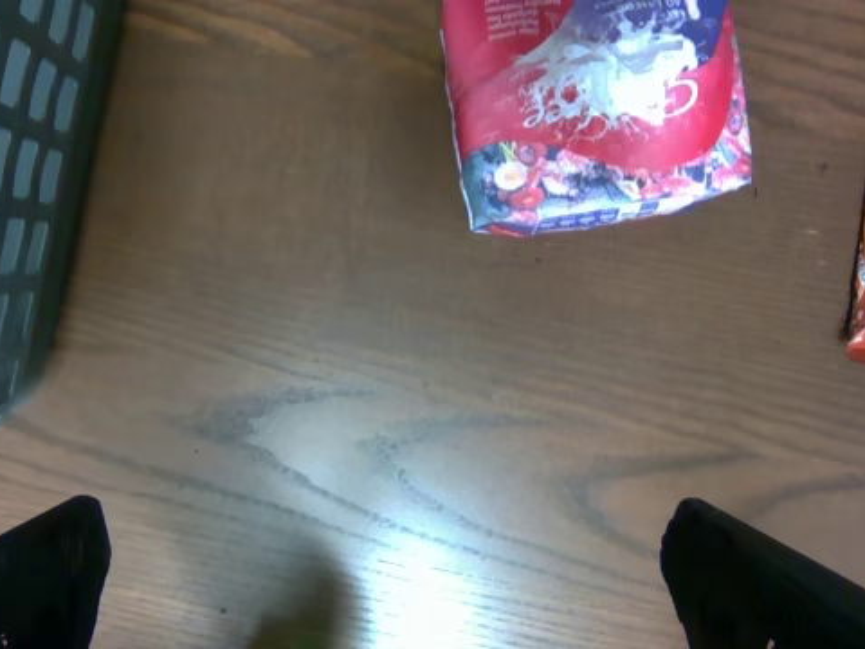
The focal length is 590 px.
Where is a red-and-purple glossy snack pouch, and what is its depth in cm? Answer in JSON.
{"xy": [599, 91], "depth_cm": 26.2}
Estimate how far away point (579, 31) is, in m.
0.261
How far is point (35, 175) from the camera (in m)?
0.277
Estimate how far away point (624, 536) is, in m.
0.337
